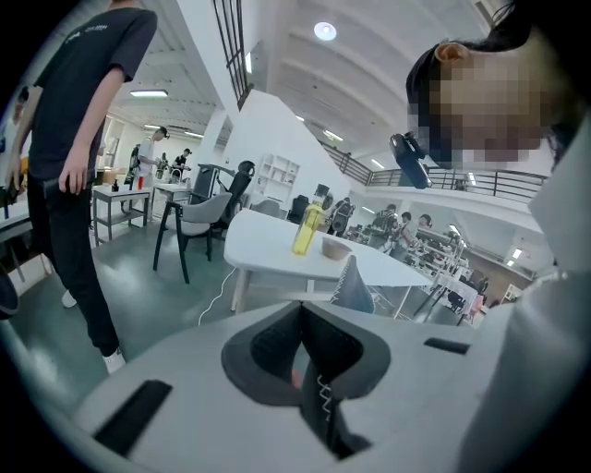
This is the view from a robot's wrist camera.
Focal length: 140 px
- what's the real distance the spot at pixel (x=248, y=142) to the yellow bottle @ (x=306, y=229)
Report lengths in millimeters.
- It comes to 3460 mm.
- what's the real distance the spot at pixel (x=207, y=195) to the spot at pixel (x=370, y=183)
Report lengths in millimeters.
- It comes to 5748 mm.
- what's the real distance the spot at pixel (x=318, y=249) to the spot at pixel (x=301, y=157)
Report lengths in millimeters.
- It comes to 3385 mm.
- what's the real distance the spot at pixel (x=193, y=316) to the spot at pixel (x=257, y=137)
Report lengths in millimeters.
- It comes to 3549 mm.
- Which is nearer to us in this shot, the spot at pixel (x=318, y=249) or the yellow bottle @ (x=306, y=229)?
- It looks like the yellow bottle @ (x=306, y=229) is nearer.
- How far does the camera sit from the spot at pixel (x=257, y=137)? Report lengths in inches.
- It's roughly 112.0 in from the lens.
